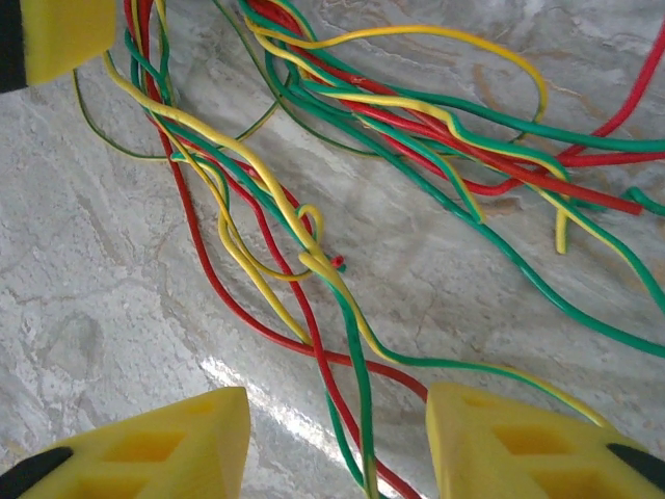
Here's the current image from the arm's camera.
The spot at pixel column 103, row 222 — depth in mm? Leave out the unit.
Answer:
185
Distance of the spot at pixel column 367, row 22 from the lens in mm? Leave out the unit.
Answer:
155
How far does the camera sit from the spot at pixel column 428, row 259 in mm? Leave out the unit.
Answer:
137
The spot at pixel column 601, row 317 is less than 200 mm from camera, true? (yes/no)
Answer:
Yes
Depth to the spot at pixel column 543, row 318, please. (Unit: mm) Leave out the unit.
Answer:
123
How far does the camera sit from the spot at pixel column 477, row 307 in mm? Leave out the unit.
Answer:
130
